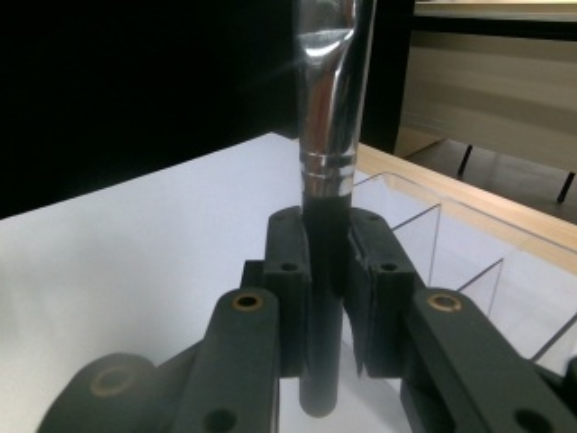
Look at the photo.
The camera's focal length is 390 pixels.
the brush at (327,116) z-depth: 7.3 centimeters.
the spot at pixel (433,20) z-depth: 108.3 centimeters.
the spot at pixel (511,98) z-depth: 129.6 centimeters.
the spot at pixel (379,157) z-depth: 55.0 centimeters.
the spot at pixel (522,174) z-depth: 172.4 centimeters.
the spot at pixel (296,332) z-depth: 7.4 centimeters.
